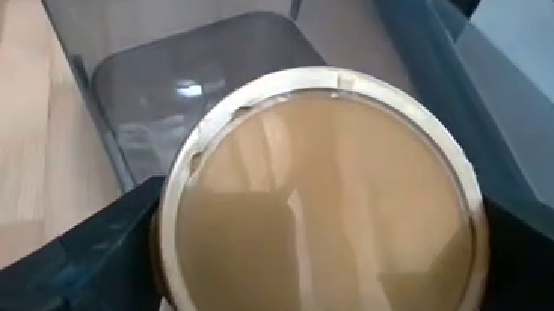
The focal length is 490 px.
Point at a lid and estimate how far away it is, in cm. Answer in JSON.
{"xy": [323, 222], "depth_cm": 8.3}
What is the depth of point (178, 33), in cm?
26.7
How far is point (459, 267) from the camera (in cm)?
8.4
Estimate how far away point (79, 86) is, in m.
0.24
